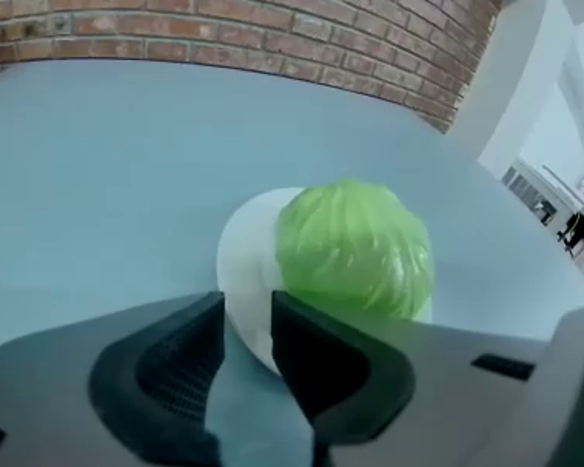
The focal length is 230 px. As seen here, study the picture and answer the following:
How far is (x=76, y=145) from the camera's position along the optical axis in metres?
0.158

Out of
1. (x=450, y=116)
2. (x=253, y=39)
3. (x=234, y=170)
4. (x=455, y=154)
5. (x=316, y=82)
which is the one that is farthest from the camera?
(x=450, y=116)

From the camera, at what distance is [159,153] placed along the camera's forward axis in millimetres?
192

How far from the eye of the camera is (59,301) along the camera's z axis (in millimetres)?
91

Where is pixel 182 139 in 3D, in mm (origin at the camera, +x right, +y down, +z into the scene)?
(-118, -100, 218)

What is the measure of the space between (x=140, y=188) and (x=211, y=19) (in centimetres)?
47.8

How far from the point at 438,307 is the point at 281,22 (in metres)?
0.610

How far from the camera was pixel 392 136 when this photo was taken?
0.421 m

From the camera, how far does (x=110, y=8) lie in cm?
24.5

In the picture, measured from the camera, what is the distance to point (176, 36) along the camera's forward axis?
13.88 inches

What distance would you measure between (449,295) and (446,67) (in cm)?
87.5

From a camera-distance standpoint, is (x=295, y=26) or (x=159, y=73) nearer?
(x=159, y=73)

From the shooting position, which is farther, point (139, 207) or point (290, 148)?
point (290, 148)

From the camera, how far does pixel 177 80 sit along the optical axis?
0.324m

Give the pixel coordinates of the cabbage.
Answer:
(358,247)

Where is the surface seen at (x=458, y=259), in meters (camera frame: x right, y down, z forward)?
(0.174, 0.033, 0.230)

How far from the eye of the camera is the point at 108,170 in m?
0.157

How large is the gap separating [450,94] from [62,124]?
1144 millimetres
